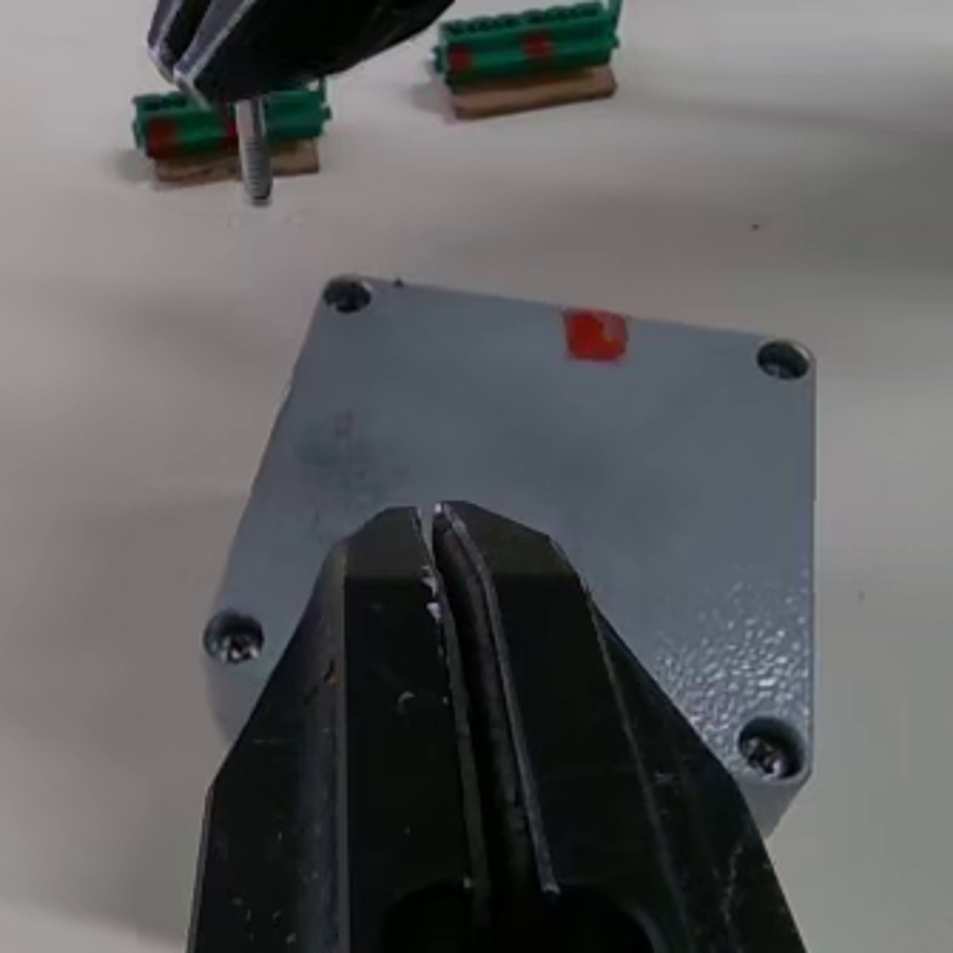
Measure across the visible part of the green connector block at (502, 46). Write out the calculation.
True size ≈ 4.9 cm
Edge pixels: (432, 58), (618, 29)
Size in pixels = √((618 - 432)² + (58 - 29)²) = 188 px
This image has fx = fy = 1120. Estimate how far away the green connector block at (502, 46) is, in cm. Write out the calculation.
Depth = focal length · true size / size in pixels = 1120 · 4.9 / 188 = 29.2 cm
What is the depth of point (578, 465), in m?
0.150
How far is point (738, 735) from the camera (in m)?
0.127
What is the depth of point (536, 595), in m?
0.073
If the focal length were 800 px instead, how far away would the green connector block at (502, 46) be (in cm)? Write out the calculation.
Depth = focal length · true size / size in pixels = 800 · 4.9 / 188 = 20.9 cm
